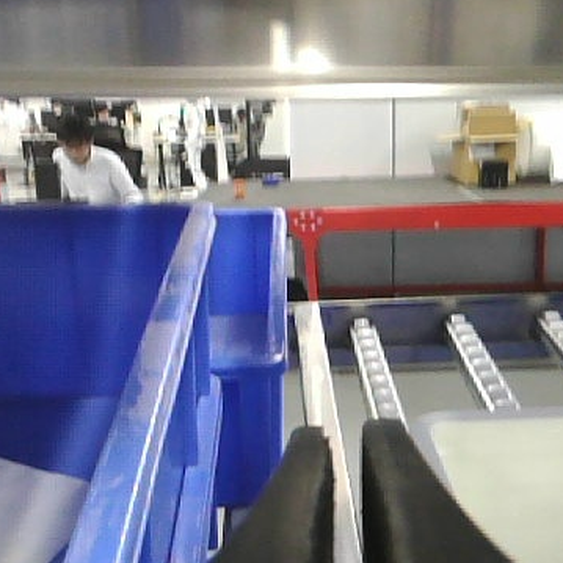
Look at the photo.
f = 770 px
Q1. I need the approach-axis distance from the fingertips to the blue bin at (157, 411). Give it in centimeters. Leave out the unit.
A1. 16.4

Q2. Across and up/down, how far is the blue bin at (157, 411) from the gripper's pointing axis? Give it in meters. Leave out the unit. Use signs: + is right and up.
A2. [-0.069, -0.089]

